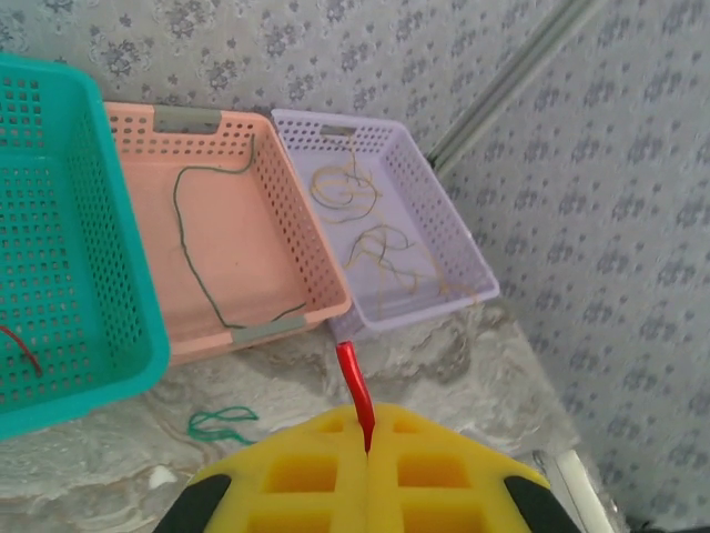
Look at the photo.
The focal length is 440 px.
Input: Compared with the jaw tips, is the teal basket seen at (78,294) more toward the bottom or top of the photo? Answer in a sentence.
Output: The teal basket seen at (78,294) is closer to the top edge than the jaw tips.
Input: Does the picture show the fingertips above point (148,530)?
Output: Yes.
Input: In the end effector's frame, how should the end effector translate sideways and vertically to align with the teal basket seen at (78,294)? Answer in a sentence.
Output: The gripper should go 28.2 cm left and 13.6 cm down.
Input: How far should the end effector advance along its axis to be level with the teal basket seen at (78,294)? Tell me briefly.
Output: Around 29.9 cm to go.
